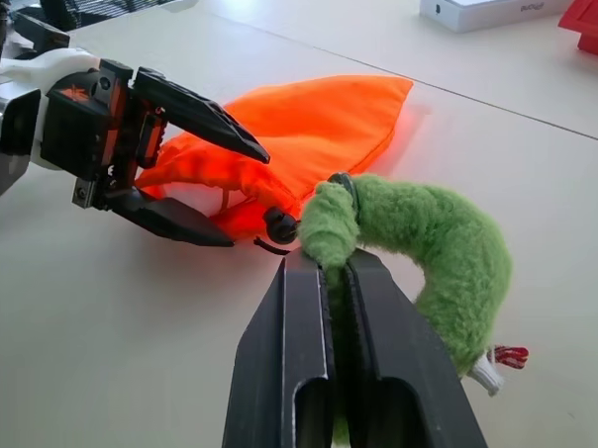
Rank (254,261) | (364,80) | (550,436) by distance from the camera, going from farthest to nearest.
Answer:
(364,80) > (254,261) > (550,436)

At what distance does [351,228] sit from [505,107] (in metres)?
0.272

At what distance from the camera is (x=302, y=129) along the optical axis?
29.1 centimetres

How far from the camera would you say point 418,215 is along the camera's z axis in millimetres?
103

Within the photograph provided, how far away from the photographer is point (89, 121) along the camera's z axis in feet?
0.593

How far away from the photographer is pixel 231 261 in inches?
8.47

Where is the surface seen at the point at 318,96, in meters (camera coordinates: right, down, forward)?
(0.015, -0.099, 0.303)

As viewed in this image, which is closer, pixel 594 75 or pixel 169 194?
pixel 169 194

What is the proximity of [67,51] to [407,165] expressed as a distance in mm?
210

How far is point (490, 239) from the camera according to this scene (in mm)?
96

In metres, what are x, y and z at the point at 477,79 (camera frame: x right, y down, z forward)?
(0.155, -0.125, 0.338)

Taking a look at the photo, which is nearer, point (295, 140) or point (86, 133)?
point (86, 133)

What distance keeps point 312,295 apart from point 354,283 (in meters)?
0.011

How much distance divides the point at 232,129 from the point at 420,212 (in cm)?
11.6

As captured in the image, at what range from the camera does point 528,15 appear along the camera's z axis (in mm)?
435

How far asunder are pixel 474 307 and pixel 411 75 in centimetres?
31.4

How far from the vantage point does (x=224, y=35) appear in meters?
0.515

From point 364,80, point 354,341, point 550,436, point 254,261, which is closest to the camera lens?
point 354,341

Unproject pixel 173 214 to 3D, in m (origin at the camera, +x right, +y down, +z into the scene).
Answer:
(-0.068, -0.005, 0.212)

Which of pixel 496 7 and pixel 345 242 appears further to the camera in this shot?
pixel 496 7

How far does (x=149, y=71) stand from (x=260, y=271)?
115mm

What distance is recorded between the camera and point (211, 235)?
21.0 cm

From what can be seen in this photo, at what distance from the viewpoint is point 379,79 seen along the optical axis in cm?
31.8
